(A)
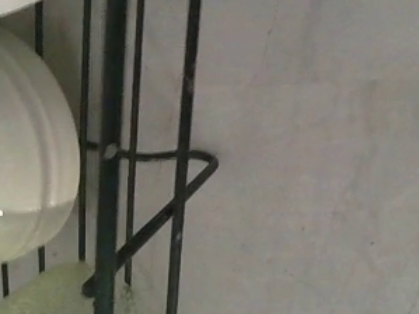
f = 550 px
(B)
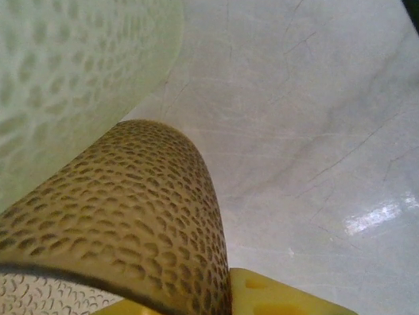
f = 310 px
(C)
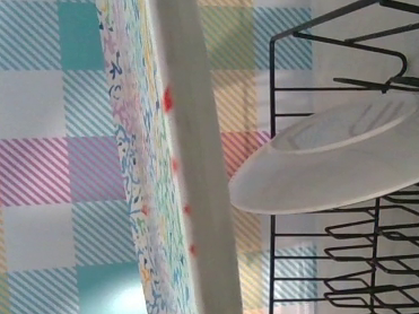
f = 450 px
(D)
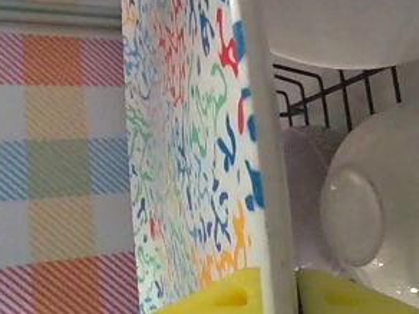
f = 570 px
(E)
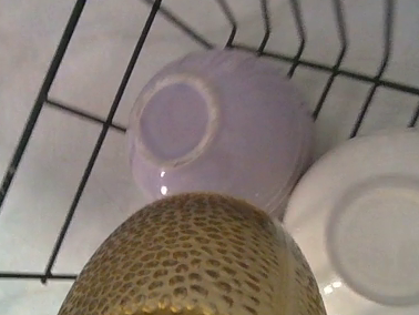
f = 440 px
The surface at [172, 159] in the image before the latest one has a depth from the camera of 19.2 cm.
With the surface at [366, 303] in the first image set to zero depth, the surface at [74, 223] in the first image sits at 6.1 cm.
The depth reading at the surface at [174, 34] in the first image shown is 23.9 cm.
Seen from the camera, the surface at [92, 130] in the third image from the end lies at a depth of 61.0 cm.
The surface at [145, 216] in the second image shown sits 6.5 cm from the camera.
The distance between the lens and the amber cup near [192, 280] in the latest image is 7.0 cm.
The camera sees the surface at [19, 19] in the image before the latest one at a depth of 88.0 cm.
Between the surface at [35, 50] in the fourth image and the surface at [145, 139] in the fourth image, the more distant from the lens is the surface at [35, 50] in the fourth image.
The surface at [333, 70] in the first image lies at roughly 21.3 cm from the camera.
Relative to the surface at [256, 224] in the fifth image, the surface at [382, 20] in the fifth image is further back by 19.0 cm.
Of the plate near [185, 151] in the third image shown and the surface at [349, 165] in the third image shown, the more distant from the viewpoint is the surface at [349, 165] in the third image shown.
